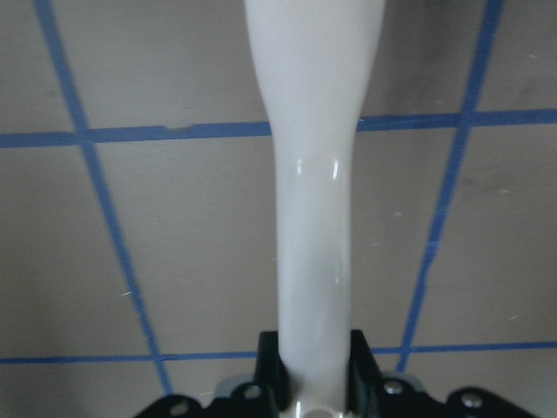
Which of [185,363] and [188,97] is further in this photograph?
[185,363]

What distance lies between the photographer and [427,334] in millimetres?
382

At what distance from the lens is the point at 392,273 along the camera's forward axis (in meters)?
0.334

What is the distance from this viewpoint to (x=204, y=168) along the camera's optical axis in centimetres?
27.6

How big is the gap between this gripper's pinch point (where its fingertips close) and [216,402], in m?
0.057

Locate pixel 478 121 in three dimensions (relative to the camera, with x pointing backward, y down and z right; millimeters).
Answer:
(-256, -57, 126)

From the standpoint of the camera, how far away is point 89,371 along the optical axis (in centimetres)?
41.7

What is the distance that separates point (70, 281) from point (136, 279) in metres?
0.056

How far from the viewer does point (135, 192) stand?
0.941ft

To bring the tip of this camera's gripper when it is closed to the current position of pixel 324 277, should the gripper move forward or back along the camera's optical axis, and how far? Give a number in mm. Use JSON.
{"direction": "back", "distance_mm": 32}

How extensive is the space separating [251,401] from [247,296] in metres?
0.243

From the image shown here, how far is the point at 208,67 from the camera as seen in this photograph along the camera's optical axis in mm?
236

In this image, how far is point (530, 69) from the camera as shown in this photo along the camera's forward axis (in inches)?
9.33

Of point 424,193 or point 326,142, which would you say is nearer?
point 326,142

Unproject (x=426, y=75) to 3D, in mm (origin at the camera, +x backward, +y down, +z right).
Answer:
(-239, -80, 87)

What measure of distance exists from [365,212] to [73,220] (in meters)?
0.218

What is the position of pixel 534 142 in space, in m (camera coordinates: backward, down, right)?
(-0.265, -0.045, 0.168)

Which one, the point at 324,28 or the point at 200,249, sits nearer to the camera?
the point at 324,28

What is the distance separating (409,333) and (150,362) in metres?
0.257

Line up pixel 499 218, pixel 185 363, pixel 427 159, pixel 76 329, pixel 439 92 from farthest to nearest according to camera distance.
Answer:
1. pixel 185 363
2. pixel 76 329
3. pixel 499 218
4. pixel 427 159
5. pixel 439 92

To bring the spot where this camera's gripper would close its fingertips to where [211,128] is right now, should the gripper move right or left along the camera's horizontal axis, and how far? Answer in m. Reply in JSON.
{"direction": "left", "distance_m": 0.056}

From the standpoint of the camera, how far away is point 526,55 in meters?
0.232

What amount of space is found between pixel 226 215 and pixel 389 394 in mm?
207

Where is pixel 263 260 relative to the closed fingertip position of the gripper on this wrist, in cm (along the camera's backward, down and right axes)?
(-16.6, -1.7, -2.5)

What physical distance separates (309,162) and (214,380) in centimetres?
36.6

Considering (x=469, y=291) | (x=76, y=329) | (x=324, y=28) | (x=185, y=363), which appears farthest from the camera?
(x=185, y=363)

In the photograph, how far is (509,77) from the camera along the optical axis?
24.0 centimetres
